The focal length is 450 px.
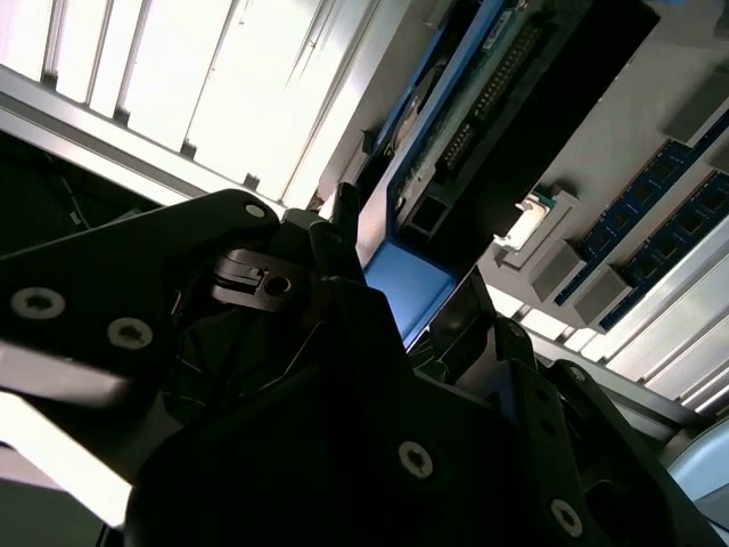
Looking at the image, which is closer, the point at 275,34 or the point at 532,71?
the point at 532,71

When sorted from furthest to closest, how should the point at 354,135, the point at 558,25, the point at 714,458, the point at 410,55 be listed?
1. the point at 714,458
2. the point at 354,135
3. the point at 410,55
4. the point at 558,25

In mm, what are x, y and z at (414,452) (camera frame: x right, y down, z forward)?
(7, 27, 66)

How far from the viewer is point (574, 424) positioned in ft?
0.347

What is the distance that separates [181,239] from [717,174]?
285 millimetres

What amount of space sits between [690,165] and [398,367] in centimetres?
22.2

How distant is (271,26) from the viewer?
0.749 ft

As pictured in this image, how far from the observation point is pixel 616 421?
0.106 metres

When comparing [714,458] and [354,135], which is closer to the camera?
[354,135]

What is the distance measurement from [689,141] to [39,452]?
275 millimetres

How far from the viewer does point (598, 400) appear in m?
0.111

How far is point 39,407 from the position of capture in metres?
0.061

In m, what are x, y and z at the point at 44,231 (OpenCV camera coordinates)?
(-0.870, -0.108, 1.218)

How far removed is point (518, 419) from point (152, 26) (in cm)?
25.2

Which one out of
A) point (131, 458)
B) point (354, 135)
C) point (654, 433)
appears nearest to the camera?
point (131, 458)

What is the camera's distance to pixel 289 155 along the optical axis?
0.262 meters

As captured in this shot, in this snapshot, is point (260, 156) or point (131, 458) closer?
point (131, 458)

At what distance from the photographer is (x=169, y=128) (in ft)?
0.835

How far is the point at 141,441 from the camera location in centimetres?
6.3

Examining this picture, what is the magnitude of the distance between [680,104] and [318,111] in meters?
0.193

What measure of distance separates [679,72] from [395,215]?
208 millimetres

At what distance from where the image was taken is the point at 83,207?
1184 millimetres

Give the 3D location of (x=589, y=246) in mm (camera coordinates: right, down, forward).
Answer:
(133, -14, 263)
